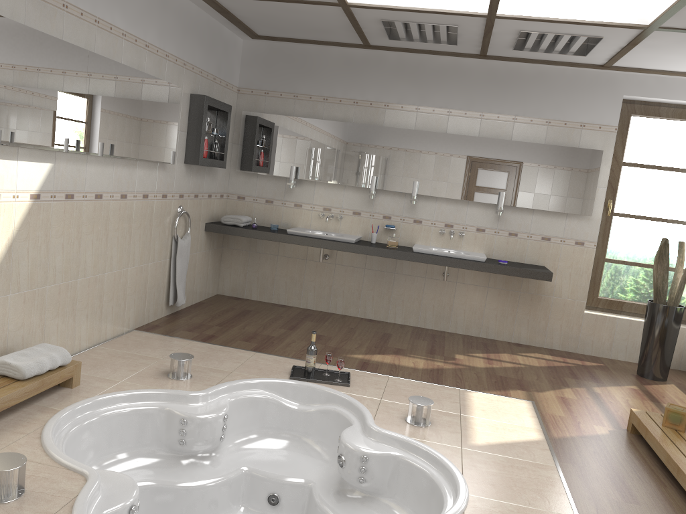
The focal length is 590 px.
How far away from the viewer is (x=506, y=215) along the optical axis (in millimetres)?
5636

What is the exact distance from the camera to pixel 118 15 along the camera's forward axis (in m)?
3.83

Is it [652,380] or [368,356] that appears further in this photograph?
[652,380]

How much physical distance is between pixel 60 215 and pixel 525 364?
3734 millimetres

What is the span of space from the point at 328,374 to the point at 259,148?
108 inches

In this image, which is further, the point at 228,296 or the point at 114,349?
the point at 228,296

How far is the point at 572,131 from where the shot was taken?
546cm

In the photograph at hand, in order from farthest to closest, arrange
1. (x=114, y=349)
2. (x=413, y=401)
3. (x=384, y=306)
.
(x=384, y=306), (x=114, y=349), (x=413, y=401)

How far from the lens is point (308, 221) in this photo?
5991 mm

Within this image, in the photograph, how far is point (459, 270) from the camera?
227 inches

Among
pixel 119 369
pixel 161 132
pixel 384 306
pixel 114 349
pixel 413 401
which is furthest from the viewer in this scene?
pixel 384 306

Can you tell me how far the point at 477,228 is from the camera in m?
5.70

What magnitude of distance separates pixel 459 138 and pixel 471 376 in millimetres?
2279

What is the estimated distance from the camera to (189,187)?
17.1ft

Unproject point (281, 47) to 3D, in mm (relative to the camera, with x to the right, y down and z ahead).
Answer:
(-605, -2066, 5863)

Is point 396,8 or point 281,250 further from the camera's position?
point 281,250

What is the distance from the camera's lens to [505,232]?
5655 millimetres

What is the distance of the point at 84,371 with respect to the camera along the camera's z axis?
362 cm

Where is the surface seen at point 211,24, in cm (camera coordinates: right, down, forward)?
(-115, -203, 518)

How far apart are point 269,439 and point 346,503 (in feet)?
2.51

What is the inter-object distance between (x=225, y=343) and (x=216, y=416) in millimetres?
1243

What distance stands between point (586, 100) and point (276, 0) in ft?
9.62

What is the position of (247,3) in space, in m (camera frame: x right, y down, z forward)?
(-0.74, -1.97, 4.59)
